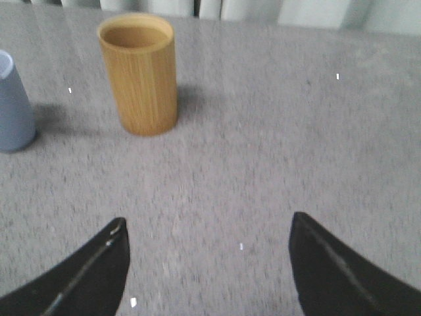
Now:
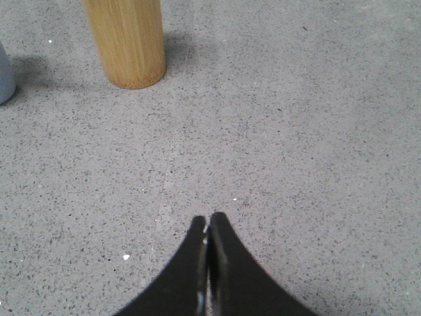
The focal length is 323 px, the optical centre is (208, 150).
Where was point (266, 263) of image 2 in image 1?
[272, 315]
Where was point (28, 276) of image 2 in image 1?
out of view
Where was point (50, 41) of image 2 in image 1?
[70, 90]
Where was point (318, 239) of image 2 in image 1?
hidden
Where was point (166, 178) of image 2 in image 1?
[175, 224]
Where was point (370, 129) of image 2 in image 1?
[374, 180]
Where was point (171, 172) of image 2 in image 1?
[179, 218]
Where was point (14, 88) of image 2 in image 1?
[34, 134]
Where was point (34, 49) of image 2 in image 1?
[54, 97]
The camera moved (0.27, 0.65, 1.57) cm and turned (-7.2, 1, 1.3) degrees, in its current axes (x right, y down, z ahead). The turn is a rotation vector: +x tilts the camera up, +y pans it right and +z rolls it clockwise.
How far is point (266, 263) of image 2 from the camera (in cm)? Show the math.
Same point in image 1: (272, 315)
Lens distortion: small
Without the rotation = (272, 315) rotated by (7.2, -1, -1.3) degrees = (266, 265)
Shift in y = 265 − 263 = 2 px, too small to triangulate
Estimated depth ≈ 28.2 cm
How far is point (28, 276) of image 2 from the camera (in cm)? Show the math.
Same point in image 1: out of view, so can't triangulate
Estimated depth ≈ 27.0 cm
